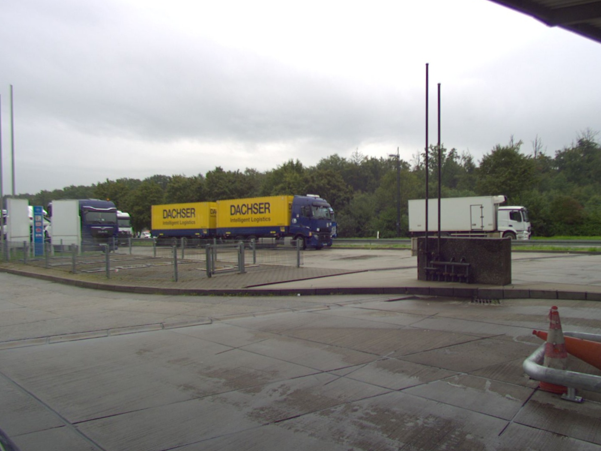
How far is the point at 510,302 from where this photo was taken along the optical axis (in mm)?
8240

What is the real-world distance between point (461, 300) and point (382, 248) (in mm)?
21956

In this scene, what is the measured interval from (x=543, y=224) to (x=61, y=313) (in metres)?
40.2

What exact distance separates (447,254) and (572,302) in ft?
9.60

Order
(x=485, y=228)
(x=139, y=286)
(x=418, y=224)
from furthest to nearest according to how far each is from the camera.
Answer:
(x=418, y=224)
(x=485, y=228)
(x=139, y=286)

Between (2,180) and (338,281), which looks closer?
(338,281)

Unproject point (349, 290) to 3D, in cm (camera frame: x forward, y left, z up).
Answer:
(951, -111, -141)

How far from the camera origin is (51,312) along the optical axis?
8.51m

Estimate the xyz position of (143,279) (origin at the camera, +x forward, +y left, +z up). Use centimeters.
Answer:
(1203, 427, -144)

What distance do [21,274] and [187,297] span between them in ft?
31.7

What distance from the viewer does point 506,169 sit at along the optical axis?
4197cm

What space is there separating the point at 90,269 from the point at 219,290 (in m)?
7.84

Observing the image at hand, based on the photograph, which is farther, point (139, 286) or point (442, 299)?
point (139, 286)

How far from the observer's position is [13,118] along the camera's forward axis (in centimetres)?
2666

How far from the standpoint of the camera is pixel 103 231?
30846 millimetres

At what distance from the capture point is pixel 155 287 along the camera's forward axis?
11035 millimetres

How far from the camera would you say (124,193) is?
78.4m

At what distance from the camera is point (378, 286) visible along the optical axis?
9.70 m

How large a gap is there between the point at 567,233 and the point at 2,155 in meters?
45.2

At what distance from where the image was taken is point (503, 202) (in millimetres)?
33866

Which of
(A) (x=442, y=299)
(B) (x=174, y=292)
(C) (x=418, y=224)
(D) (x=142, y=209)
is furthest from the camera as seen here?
(D) (x=142, y=209)

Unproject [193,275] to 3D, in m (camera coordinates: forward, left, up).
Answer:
(12.68, 3.09, -1.41)

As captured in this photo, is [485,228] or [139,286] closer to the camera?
[139,286]
